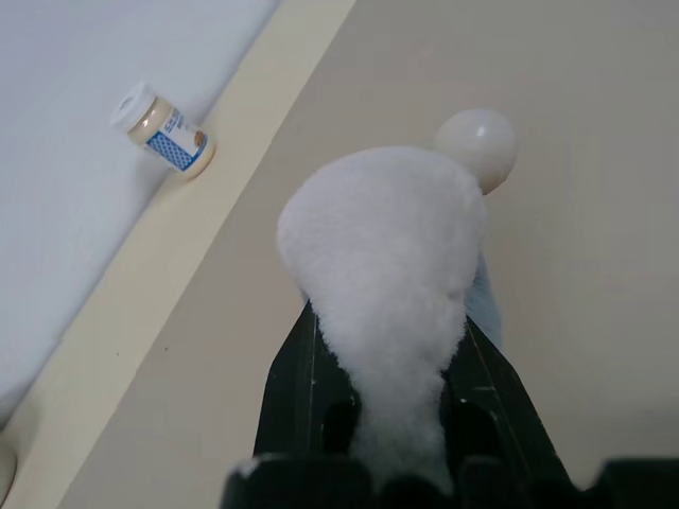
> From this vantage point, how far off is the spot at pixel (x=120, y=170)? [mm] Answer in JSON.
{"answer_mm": 544}
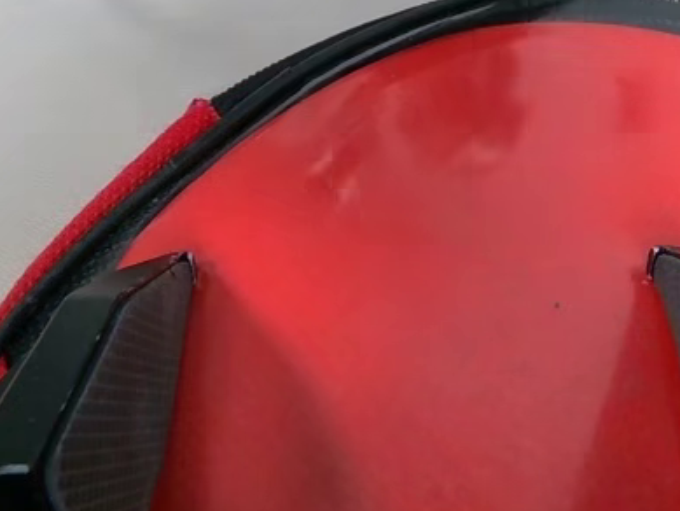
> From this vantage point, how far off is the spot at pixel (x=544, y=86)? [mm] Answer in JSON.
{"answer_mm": 111}
